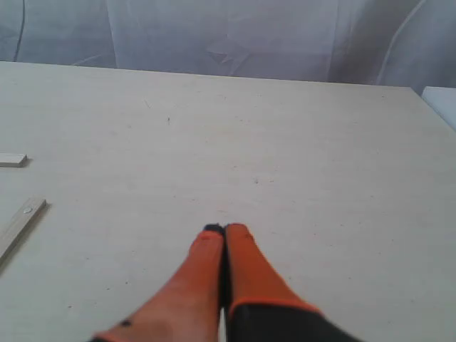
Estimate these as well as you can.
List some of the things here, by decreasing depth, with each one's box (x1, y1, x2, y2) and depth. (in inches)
1. white plastic sheet: [0, 0, 456, 92], 29.2 in
2. wooden strip: [0, 198, 46, 266], 12.9 in

